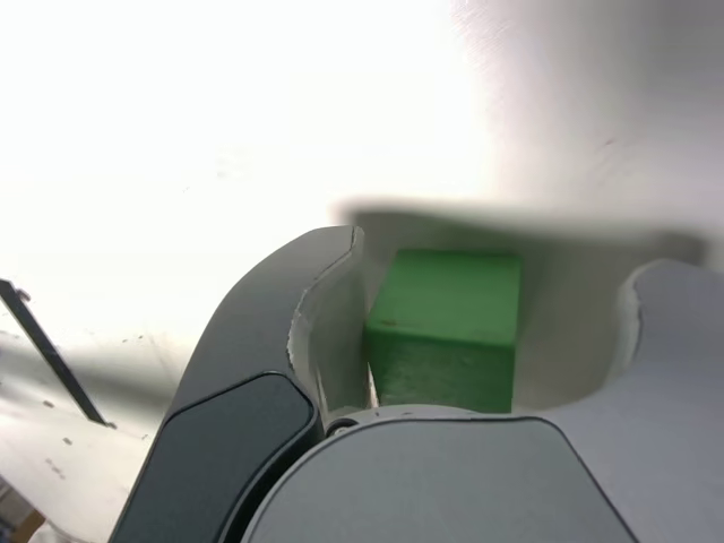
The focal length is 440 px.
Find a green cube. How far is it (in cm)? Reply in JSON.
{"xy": [441, 327], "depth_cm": 11.3}
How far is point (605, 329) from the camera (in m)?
0.143
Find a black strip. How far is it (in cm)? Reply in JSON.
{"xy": [16, 306], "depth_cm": 26.8}
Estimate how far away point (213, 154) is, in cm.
15.1
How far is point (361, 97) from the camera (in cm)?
12.3
